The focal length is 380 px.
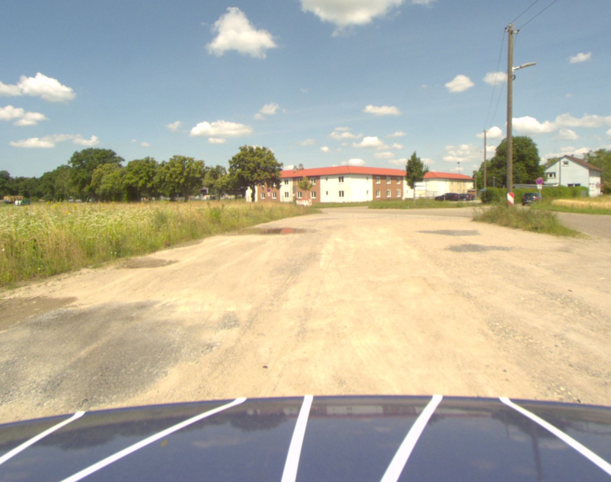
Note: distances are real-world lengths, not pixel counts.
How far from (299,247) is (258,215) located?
10760mm

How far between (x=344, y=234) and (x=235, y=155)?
4621 cm

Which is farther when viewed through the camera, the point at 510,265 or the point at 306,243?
the point at 306,243

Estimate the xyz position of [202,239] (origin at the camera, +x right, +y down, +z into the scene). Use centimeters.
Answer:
(-394, -11, 1468)

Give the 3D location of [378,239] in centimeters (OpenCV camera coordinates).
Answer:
(252, -8, 1323)

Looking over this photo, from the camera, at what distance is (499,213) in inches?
623

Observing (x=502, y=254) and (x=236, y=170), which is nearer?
(x=502, y=254)

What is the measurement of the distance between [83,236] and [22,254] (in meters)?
2.45

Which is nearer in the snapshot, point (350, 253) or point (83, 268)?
point (83, 268)

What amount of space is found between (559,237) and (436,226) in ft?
18.6

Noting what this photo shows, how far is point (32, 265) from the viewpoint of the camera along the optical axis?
788cm

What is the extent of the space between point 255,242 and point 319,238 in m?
2.39

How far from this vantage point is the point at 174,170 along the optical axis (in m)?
78.6

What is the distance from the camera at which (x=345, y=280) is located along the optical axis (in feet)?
24.3

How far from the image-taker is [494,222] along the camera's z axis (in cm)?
1562

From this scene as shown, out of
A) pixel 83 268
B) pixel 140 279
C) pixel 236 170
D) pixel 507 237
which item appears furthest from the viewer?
pixel 236 170

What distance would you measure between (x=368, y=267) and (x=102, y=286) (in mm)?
5377

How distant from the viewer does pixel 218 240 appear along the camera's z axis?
1479 centimetres

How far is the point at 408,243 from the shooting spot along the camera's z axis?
11779mm

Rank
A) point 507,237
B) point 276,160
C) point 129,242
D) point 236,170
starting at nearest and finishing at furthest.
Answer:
point 129,242
point 507,237
point 276,160
point 236,170

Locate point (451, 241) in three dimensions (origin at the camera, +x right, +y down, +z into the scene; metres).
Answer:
(4.60, -0.02, 12.05)

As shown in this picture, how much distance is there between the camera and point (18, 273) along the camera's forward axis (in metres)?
7.44

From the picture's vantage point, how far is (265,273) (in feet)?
27.1
